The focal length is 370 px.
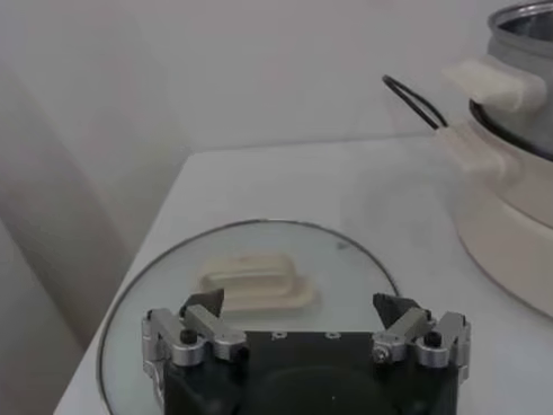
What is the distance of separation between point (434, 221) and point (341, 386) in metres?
0.370

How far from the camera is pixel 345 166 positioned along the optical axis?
1.883ft

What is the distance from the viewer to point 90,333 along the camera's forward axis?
913 mm

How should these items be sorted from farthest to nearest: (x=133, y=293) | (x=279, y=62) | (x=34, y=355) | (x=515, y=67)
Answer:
(x=34, y=355), (x=279, y=62), (x=133, y=293), (x=515, y=67)

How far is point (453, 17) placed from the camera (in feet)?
1.751

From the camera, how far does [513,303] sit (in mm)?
344

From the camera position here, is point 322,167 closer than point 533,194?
No

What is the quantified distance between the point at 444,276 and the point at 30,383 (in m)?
0.657

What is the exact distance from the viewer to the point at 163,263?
1.377ft

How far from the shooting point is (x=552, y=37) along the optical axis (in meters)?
0.378

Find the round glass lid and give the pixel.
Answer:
(345,254)

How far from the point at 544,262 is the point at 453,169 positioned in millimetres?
263

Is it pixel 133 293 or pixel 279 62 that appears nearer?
pixel 133 293

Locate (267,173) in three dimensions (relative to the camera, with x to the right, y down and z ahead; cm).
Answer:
(-1.4, -5.3, 57.4)

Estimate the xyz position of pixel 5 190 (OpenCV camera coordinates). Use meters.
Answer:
(-0.504, -0.032, 0.686)

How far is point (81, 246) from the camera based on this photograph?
2.498ft

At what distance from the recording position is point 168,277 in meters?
0.401

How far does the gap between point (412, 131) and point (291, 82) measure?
226mm
